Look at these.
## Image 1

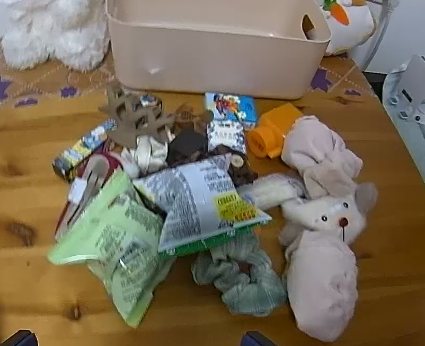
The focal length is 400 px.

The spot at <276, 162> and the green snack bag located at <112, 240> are 10.1 inches apart.
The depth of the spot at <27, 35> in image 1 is 20.6 inches.
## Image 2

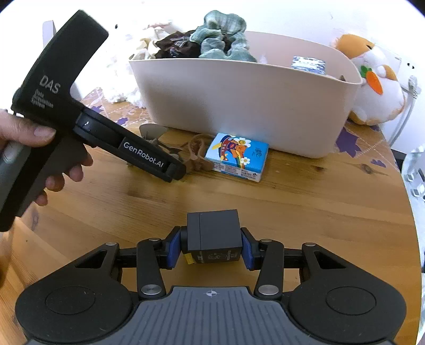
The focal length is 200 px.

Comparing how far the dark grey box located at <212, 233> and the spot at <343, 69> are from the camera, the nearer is the dark grey box located at <212, 233>.
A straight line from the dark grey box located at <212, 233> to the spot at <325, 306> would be 3.2 inches long.
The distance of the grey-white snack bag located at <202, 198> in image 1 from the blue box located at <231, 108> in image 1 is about 8.2 inches.
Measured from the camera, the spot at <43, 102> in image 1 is 20.3 inches away.
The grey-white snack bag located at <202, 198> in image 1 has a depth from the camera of 14.1 inches.
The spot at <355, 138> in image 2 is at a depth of 10.5 inches.
